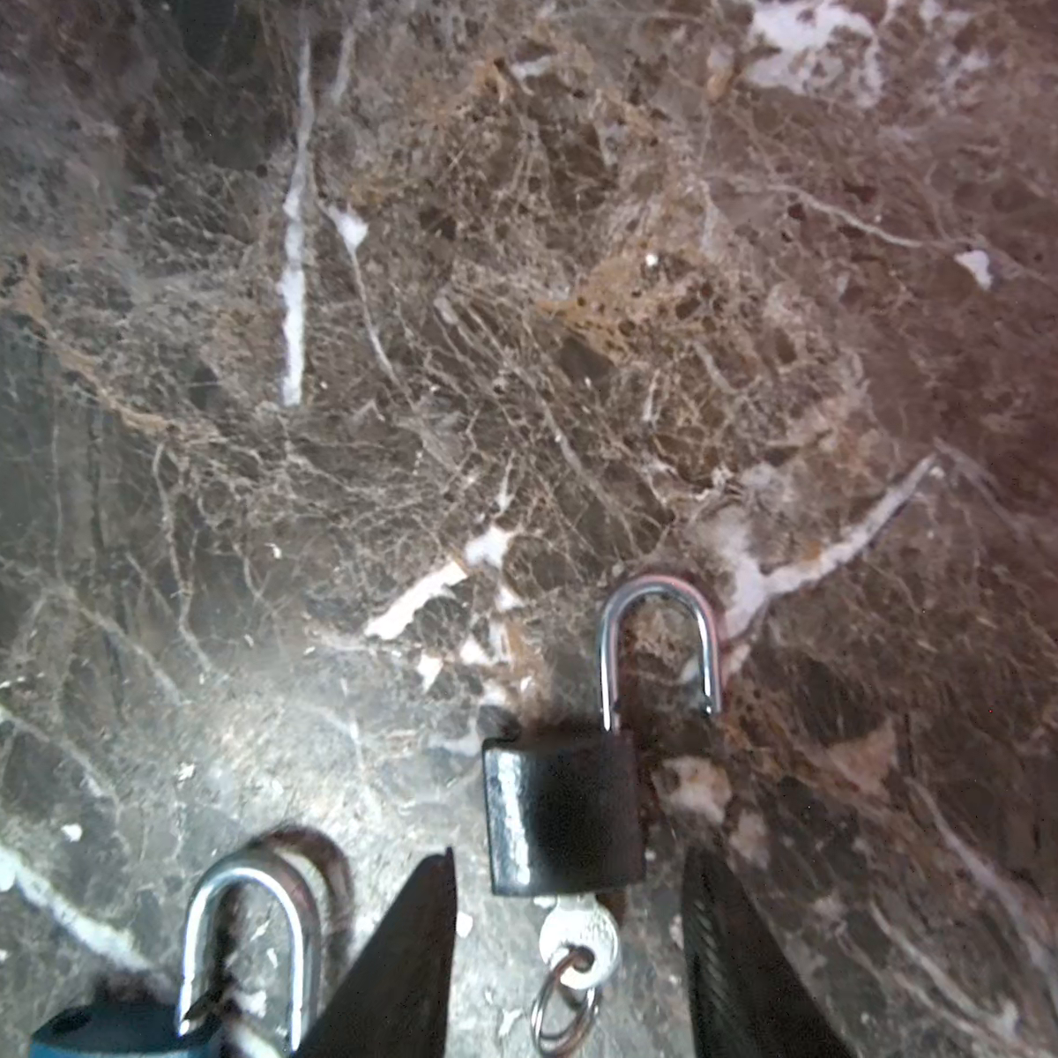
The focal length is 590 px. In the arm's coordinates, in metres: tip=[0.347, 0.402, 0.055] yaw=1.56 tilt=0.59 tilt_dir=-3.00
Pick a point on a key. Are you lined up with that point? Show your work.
Key: pixel (581, 940)
Where the gripper would land: (570, 834)
Gap right in the picture ≈ 0.001 m
Gap up in the picture ≈ -0.022 m
Picture right, in the arm's axes = (cos(yaw), sin(yaw)) = (cos(1.56), sin(1.56)) = (0.011, 1.000)
Picture up, in the arm's axes = (-sin(yaw), cos(yaw)) = (-1.000, 0.011)
Move = gap right × picture right + gap up × picture up = 0.001 × (0.011, 1.000) + (-0.022) × (-1.000, 0.011) = (0.022, 0.001) m
New position = tip + move = (0.347, 0.402) + (0.022, 0.001) = (0.369, 0.403) m
Distance to move = √(0.022² + 0.001²) = 0.022 m
Lined up (within 0.02 m)? 0.022 ≥ 0.02, so no
